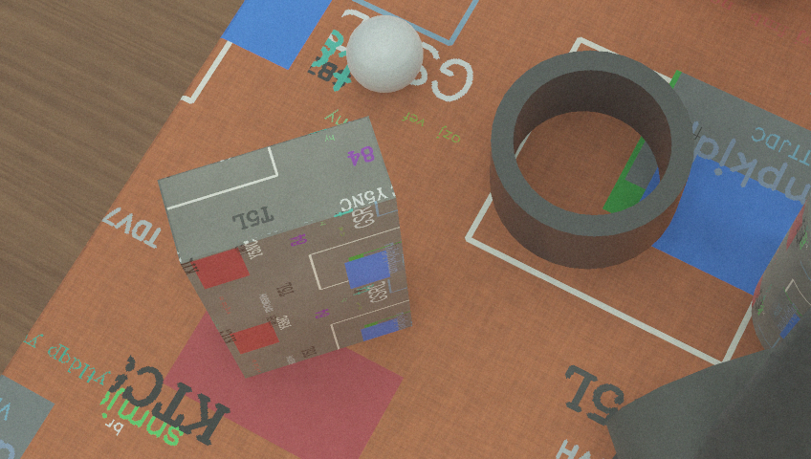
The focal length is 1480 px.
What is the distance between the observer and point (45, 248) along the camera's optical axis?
5.757 feet

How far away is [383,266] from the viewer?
0.637 metres

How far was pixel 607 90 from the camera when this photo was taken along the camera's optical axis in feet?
2.432

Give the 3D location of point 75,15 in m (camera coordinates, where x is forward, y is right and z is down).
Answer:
(1.861, -0.416, -0.269)

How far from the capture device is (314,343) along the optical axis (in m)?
0.708

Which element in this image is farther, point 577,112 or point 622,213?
point 577,112

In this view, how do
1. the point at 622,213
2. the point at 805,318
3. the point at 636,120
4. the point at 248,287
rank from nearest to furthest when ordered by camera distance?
the point at 805,318 < the point at 248,287 < the point at 622,213 < the point at 636,120

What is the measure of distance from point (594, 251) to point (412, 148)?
11.4cm

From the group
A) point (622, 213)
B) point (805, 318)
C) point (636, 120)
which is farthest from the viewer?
point (636, 120)

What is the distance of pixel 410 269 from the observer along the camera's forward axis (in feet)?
2.436

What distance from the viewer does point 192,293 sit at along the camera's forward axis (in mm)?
743

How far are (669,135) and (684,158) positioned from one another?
0.015 metres

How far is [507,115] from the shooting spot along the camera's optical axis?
2.352 feet

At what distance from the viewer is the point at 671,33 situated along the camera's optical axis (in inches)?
30.78

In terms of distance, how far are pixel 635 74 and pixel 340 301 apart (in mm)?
188

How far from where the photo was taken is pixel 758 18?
783 millimetres

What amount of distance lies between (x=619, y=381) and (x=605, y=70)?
152 mm

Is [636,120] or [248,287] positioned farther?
[636,120]

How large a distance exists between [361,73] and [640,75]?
0.140 metres

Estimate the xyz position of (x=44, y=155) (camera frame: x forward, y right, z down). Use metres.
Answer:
(1.796, -0.439, -0.090)

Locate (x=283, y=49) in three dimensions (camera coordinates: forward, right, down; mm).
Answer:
(788, -65, -96)

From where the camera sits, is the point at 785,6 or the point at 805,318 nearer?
the point at 805,318

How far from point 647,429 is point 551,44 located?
10.68 inches
